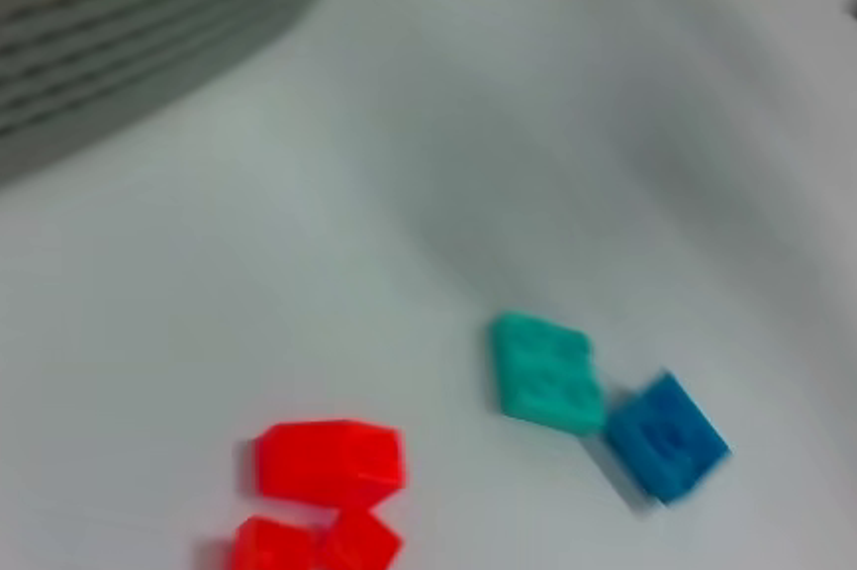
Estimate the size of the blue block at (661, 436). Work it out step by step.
True size ≈ 3.1 cm
Opposite edges: (632, 399), (697, 484)
Size in the image = √((697 - 632)² + (484 - 399)²) = 107 px
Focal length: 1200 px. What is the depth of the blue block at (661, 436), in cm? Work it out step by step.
Distance from the camera = focal length · true size / size in the image = 1200 · 3.1 / 107 = 34.8 cm
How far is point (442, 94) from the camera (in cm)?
41.0
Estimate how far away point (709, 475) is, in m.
0.383
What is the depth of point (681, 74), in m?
0.500
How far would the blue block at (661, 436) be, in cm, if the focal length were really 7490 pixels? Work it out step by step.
Distance from the camera = focal length · true size / size in the image = 7490 · 3.1 / 107 = 217.0 cm
